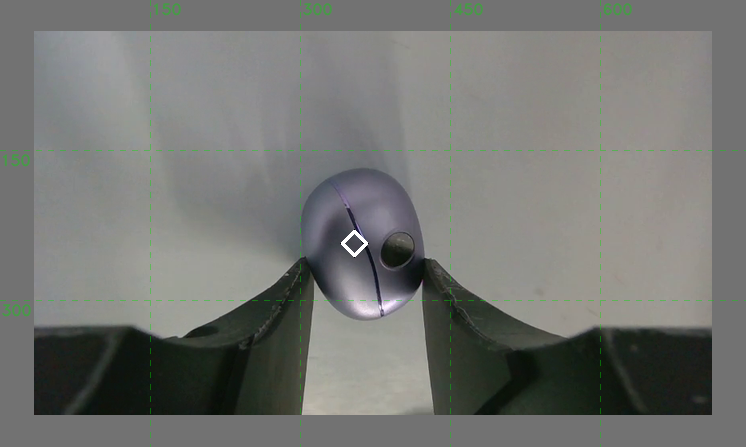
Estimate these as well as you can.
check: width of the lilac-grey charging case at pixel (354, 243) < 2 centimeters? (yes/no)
No.
